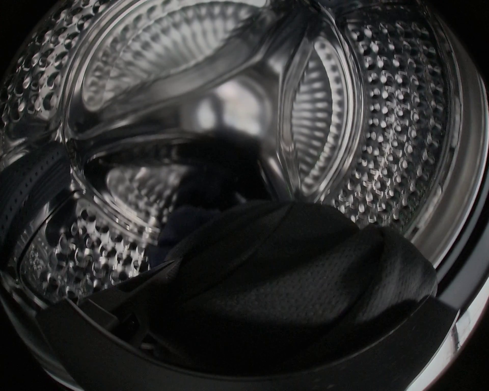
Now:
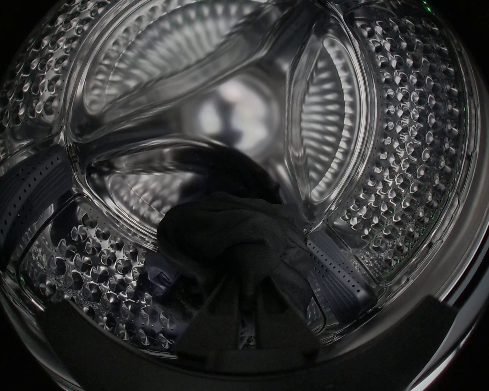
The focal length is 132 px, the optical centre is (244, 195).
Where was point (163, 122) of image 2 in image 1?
[162, 118]
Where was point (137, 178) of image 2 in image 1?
[135, 172]
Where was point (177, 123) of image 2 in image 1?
[175, 120]
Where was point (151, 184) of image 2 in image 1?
[148, 178]
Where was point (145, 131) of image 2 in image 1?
[144, 128]
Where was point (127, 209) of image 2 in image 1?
[125, 203]
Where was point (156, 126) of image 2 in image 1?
[155, 122]
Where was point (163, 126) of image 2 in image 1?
[162, 123]
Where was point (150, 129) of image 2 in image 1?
[149, 126]
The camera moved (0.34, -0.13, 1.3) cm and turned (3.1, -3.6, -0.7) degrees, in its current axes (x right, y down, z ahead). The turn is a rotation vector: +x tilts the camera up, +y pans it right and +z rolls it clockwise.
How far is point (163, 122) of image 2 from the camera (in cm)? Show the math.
Match in image 1: (162, 118)
Lens distortion: too large to triangulate
Depth: about 10.9 cm
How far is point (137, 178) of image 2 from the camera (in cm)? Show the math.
Match in image 1: (135, 172)
Lens distortion: too large to triangulate
Depth: about 14.4 cm
